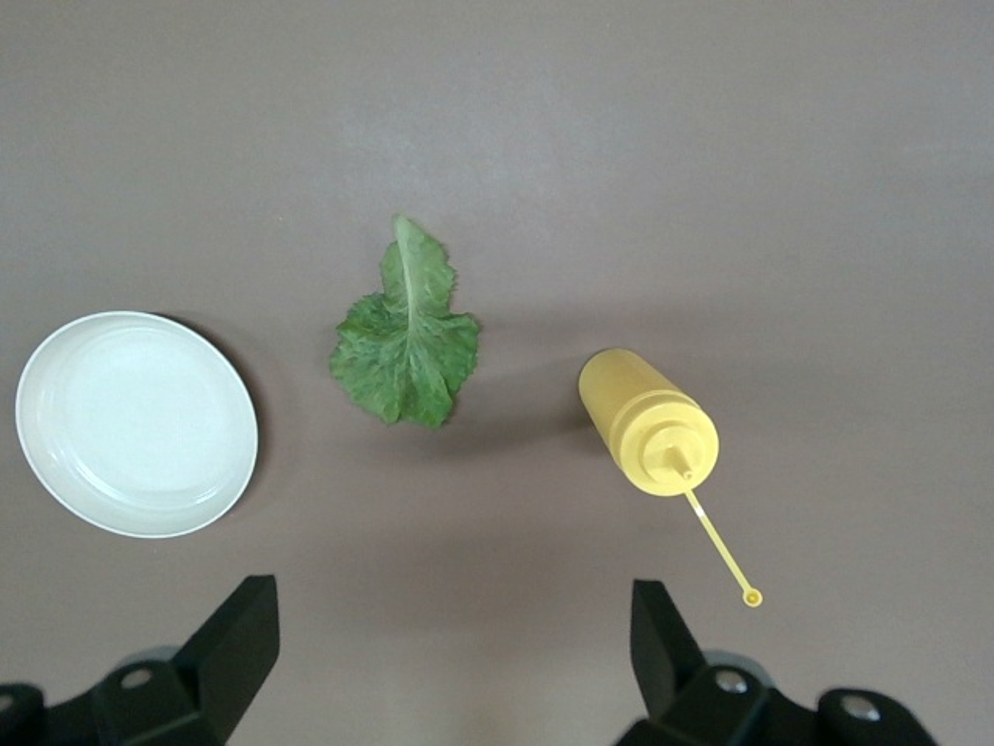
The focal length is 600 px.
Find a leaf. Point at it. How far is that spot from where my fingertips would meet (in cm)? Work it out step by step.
Where the fingertips would meet: pixel (461, 594), depth ~ 16.4 cm
Leaf: pixel (406, 353), depth ~ 49.8 cm
Ahead = object depth - fingertip depth = 49.8 - 16.4 = 33.4 cm
Right of the fingertips ~ -6.8 cm
Down from the fingertips ~ -7.8 cm
Straight-line distance = sqrt(ahead**2 + right**2 + down**2) = sqrt(33.4**2 + (-6.8)**2 + (-7.8)**2) = 35.0 cm
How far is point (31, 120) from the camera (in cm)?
46.6
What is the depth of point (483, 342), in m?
0.515
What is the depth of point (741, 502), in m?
0.551
